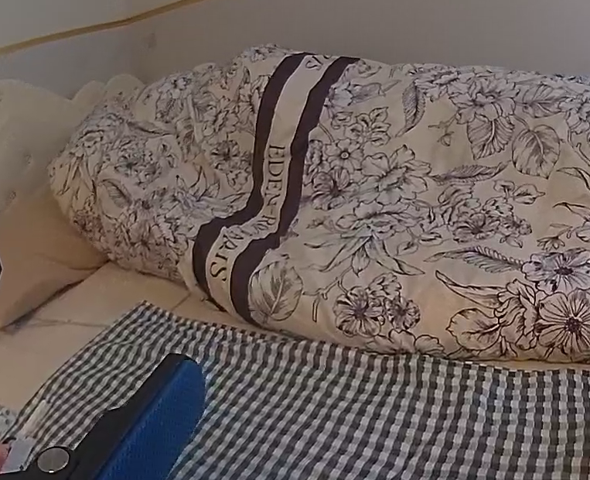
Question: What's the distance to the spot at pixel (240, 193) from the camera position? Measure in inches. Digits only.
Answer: 38.4

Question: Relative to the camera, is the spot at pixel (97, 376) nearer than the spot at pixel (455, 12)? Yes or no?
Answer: yes

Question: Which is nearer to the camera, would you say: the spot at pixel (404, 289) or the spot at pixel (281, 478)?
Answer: spot at pixel (281, 478)

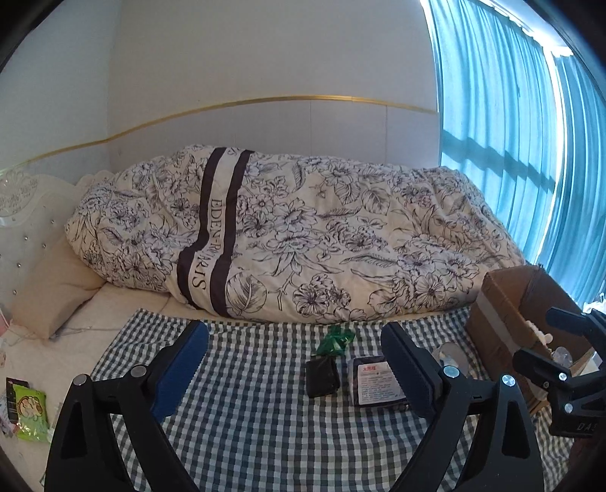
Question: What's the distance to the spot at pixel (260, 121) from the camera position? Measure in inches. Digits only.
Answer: 40.5

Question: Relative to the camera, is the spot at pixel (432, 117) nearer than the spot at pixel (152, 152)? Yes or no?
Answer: yes

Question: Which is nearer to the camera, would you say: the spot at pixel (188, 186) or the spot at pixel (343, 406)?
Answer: spot at pixel (343, 406)

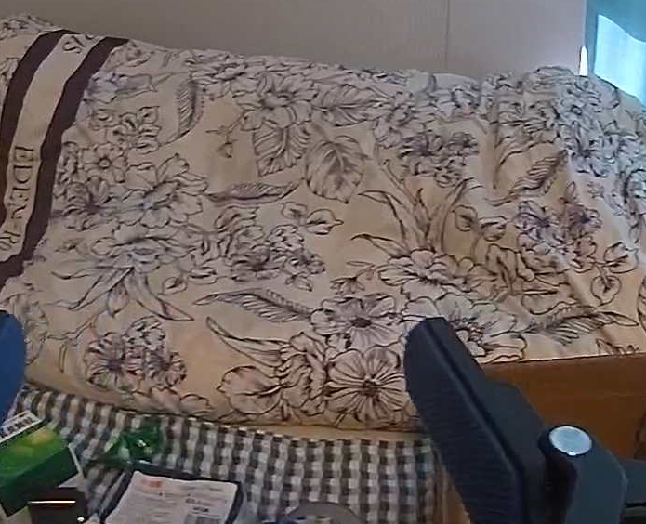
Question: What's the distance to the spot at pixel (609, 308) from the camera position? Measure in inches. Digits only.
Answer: 22.6

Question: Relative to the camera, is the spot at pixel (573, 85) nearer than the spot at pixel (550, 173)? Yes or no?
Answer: no

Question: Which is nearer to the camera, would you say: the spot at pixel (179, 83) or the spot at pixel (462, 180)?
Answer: spot at pixel (462, 180)

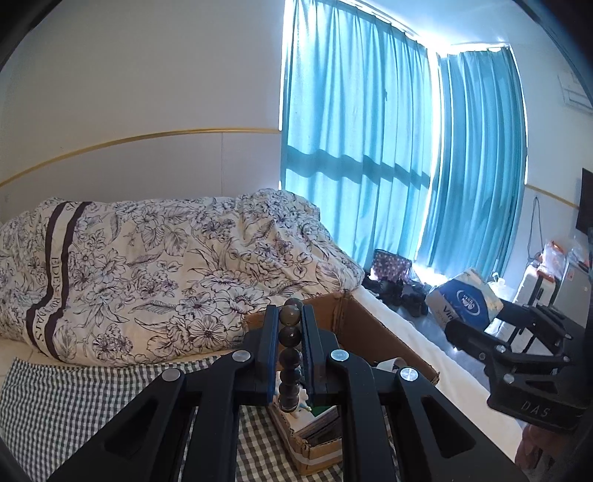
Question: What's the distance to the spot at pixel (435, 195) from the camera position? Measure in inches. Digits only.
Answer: 72.0

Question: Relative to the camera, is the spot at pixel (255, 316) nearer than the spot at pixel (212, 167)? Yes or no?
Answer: yes

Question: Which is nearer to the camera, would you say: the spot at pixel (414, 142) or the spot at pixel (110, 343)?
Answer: spot at pixel (110, 343)

